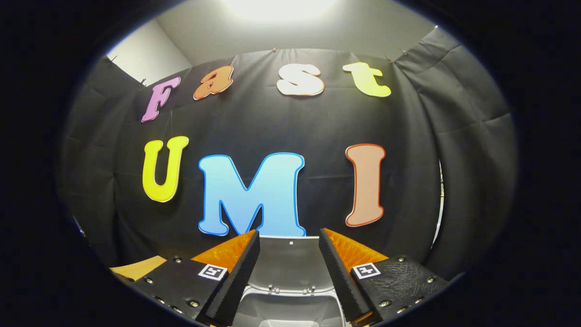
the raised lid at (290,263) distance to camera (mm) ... 170
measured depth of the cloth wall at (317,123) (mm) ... 454
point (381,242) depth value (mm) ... 424
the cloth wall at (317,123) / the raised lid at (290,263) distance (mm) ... 412
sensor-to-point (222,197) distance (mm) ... 409
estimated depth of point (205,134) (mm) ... 466
